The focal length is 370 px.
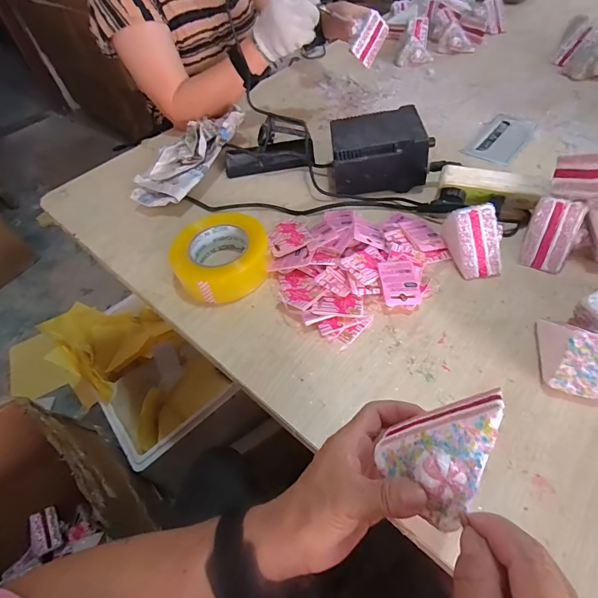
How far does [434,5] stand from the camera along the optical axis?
108.4 centimetres

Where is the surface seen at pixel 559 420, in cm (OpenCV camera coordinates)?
(25.1, 11.7, 36.3)

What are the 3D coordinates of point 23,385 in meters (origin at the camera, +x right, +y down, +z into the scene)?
(-0.926, 0.289, 1.259)

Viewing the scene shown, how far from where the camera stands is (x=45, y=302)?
1.501 m

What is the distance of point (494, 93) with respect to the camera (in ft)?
2.613

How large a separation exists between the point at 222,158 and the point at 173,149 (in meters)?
0.093

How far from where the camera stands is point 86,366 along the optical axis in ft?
3.064

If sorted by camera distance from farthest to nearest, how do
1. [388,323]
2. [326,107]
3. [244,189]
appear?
1. [326,107]
2. [244,189]
3. [388,323]

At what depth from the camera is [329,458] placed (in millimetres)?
269

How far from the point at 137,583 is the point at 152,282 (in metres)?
0.369

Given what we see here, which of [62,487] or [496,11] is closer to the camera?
[62,487]

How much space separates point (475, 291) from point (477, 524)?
12.70 inches

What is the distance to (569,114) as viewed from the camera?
2.395 feet

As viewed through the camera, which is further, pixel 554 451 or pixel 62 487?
pixel 62 487

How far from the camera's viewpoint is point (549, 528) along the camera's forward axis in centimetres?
31.3

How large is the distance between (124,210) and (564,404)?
2.359 feet

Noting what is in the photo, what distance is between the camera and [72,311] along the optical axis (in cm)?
104.2

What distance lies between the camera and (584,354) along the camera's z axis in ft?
1.131

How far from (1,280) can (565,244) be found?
1.875m

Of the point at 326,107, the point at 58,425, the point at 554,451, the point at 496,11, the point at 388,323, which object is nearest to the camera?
the point at 554,451

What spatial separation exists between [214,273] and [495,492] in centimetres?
38.6

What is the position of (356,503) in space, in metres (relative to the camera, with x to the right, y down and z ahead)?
(0.036, 0.129, 0.239)
